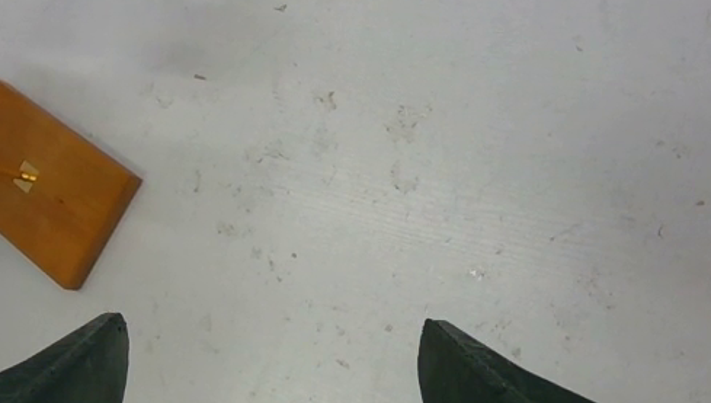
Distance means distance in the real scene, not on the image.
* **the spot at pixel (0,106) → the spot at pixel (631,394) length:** 599 mm
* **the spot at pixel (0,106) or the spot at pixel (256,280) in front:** the spot at pixel (256,280)
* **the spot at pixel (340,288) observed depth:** 486 mm
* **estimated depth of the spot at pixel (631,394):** 420 mm
